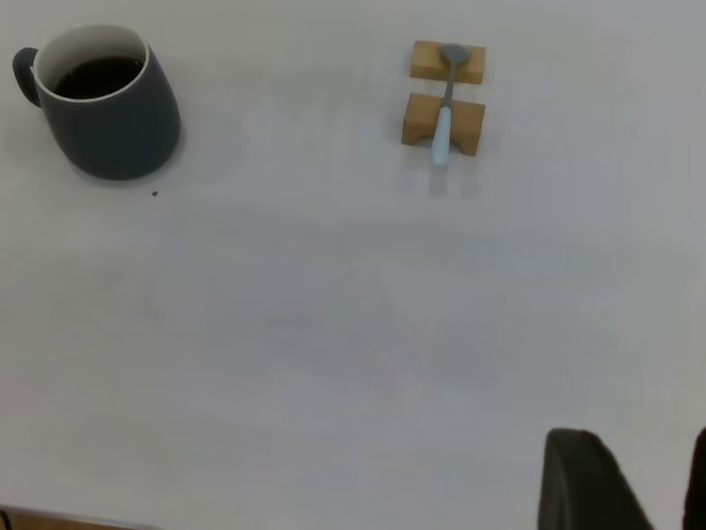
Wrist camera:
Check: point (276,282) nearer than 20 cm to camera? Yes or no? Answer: no
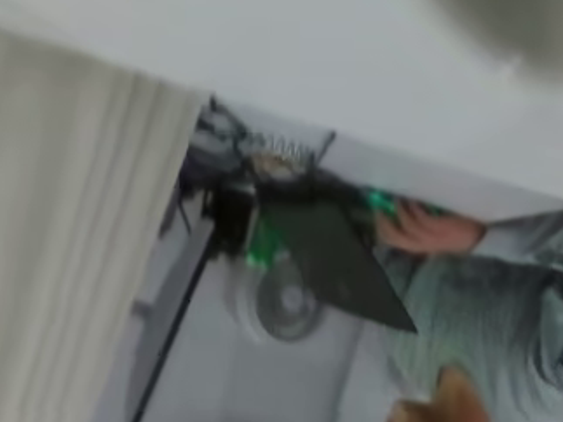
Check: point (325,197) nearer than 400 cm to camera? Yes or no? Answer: yes
